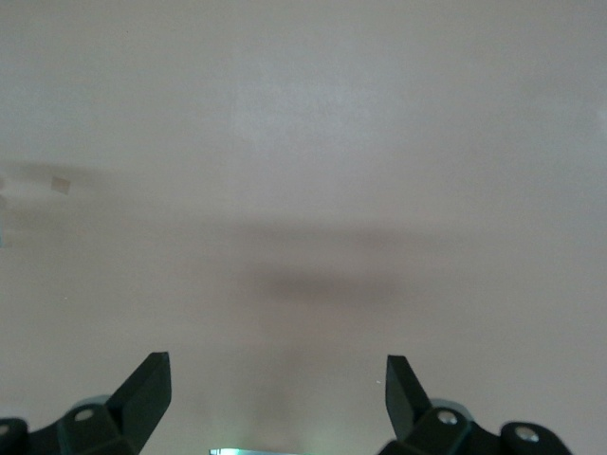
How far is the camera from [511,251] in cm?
58.9

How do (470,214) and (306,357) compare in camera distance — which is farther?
(306,357)

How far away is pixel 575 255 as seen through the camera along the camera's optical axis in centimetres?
58.7

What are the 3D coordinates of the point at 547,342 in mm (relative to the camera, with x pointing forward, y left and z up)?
(617, -411, -193)

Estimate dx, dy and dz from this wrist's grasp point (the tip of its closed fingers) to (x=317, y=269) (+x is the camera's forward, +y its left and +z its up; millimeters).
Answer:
(440, -29, -7)

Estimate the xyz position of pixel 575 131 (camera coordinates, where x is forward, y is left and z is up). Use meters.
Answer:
(0.551, -0.408, 0.148)

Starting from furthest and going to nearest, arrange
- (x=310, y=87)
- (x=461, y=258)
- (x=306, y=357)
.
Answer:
(x=306, y=357), (x=461, y=258), (x=310, y=87)

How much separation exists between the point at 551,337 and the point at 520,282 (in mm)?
118

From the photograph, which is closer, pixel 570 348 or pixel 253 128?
pixel 253 128

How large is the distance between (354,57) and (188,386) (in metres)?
0.615

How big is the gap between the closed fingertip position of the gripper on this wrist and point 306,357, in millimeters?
499

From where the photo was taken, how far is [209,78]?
0.552 metres

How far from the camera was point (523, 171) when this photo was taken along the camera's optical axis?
56.4 centimetres

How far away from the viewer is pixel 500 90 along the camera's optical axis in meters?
0.543

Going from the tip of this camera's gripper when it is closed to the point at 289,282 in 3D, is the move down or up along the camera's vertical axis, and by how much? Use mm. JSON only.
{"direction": "down", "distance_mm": 30}

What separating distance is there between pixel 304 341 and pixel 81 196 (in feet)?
1.445

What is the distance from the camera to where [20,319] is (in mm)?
636

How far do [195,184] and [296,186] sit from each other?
0.160 metres

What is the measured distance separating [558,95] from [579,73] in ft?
0.130

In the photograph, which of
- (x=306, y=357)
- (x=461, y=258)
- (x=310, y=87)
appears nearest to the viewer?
(x=310, y=87)

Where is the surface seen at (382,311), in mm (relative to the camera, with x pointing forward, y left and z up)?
(615, -129, -138)

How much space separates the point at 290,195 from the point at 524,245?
38.5 cm

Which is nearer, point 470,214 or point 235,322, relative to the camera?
point 470,214

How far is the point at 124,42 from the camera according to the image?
1.788 feet

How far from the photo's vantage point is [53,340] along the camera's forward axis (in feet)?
2.106

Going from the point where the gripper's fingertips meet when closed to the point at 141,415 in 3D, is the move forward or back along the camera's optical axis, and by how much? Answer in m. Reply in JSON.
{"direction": "back", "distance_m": 0.038}

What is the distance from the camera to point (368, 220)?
1.925ft
